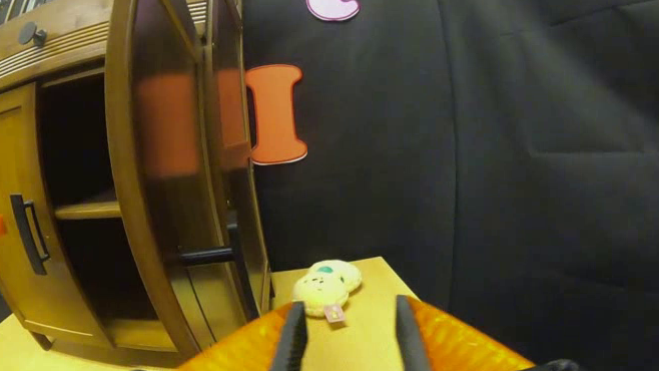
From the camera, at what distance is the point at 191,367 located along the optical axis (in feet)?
0.263

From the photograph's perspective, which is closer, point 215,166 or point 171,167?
point 171,167

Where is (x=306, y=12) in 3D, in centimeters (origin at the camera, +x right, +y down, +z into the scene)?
(-2.7, -21.7, 30.7)

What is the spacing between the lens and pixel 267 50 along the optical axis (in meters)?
0.309

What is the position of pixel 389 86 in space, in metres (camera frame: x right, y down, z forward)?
(0.069, -0.129, 0.348)

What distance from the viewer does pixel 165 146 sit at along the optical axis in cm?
8.8

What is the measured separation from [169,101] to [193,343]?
0.295 ft

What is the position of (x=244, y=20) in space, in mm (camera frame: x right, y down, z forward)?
(-94, -199, 293)

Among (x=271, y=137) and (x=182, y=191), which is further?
(x=271, y=137)

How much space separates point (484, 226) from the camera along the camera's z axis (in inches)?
13.98

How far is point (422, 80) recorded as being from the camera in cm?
35.4

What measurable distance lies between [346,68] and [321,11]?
0.268ft

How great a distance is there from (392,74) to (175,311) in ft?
1.134

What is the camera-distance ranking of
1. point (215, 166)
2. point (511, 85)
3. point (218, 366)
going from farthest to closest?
point (511, 85) > point (215, 166) > point (218, 366)

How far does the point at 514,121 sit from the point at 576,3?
0.536ft

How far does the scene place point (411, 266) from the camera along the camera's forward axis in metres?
0.397

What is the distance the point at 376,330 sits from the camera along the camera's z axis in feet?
0.747

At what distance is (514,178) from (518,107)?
0.088 m

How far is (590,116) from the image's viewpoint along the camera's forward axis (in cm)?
20.8

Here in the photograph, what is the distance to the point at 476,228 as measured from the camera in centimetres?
36.7

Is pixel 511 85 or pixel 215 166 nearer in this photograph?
pixel 215 166

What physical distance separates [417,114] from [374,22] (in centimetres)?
13.7

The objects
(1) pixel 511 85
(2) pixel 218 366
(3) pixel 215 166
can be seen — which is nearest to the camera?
(2) pixel 218 366
